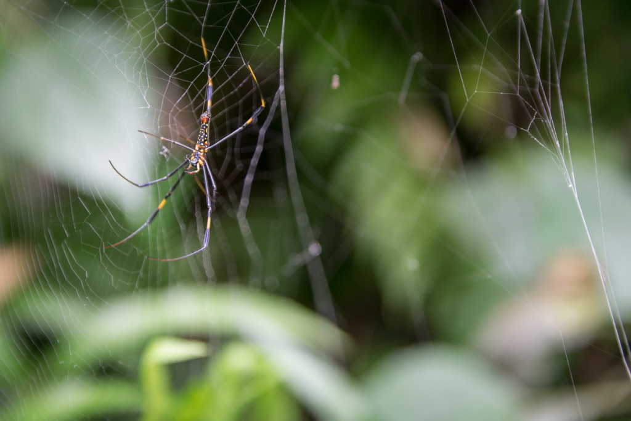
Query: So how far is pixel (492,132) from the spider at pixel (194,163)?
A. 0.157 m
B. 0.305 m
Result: A
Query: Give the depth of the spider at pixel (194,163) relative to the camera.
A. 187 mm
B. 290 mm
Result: B
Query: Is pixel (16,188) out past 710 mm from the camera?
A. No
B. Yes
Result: A
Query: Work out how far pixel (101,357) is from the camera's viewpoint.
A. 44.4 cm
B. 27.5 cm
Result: B
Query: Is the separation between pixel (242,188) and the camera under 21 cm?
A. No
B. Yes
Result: A
